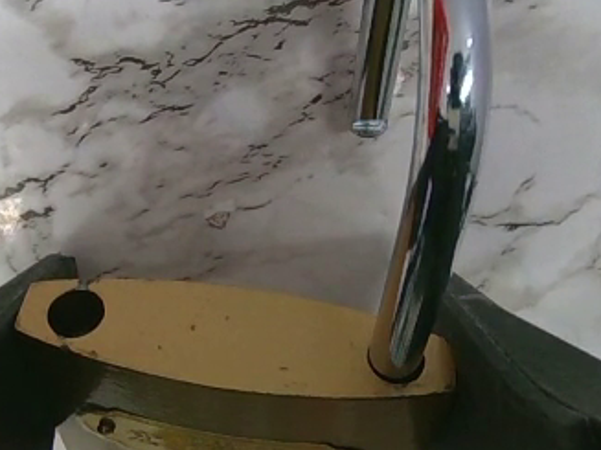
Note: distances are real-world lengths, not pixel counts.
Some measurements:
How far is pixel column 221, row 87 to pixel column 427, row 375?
6.7 centimeters

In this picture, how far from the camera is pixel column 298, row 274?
16.0 centimeters

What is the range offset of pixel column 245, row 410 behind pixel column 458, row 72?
3.4 centimeters

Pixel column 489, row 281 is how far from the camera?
16.8 centimeters

